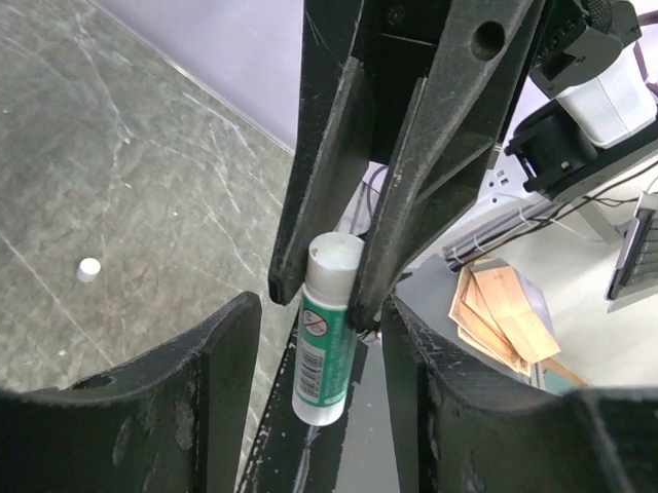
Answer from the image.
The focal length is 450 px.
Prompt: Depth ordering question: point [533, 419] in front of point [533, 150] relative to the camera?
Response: Yes.

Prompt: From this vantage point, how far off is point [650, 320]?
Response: Roughly 129.9 cm.

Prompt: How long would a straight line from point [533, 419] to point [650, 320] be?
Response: Roughly 158.8 cm.

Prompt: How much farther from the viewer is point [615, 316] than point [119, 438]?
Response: Roughly 125.7 cm.

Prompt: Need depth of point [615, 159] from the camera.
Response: Roughly 40.6 cm.

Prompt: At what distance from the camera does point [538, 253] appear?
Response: Roughly 114.0 cm.

